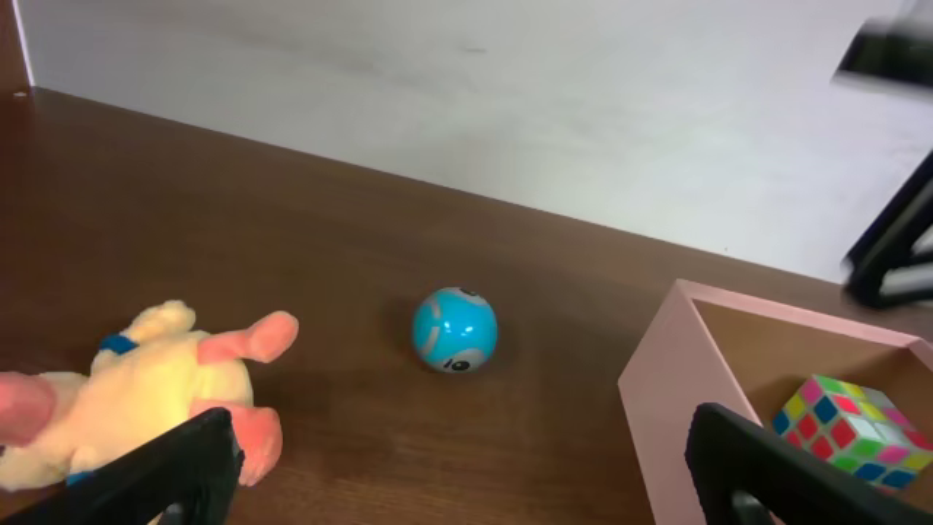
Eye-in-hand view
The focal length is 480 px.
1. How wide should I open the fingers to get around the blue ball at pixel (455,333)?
5.7 cm.
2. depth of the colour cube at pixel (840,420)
31.1 cm.
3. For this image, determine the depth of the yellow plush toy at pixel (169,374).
22.1 cm.
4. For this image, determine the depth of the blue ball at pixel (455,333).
31.0 cm.
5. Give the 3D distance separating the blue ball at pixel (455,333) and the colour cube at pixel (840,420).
26.2 cm.
